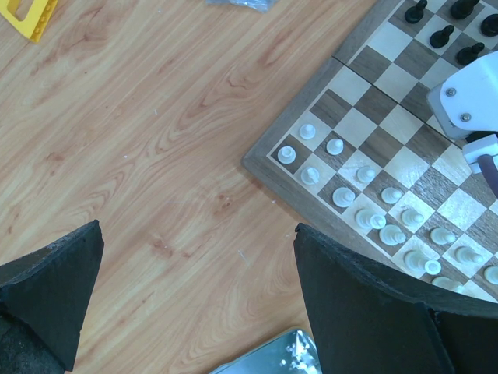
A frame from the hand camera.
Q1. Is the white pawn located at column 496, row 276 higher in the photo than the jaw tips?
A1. No.

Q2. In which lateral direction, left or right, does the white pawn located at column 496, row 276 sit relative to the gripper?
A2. Right, judging by the image.

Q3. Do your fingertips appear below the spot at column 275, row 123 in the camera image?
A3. Yes.

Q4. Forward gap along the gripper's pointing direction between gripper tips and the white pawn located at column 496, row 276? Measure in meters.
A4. 0.048 m more.

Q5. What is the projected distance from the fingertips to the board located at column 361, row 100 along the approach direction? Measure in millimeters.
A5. About 199 mm.

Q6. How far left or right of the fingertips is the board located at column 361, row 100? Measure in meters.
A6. It's 0.160 m to the right.

